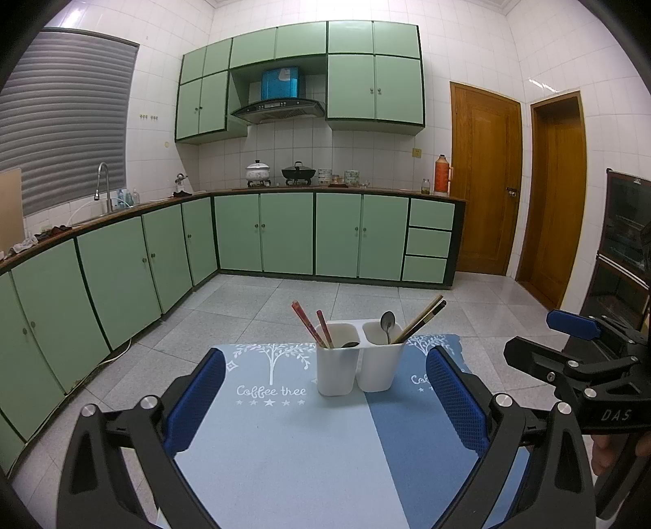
farther item, the white two-cup utensil holder at (356, 362) vs the spot at (342, 174): The spot at (342, 174)
Euclidean the blue two-tone table mat at (285, 440)–the white two-cup utensil holder at (356, 362): 0.18 meters
the blue two-tone table mat at (285, 440) distance from lens: 0.33 meters
the metal spoon at (387, 324) depth (from camera): 0.44 meters
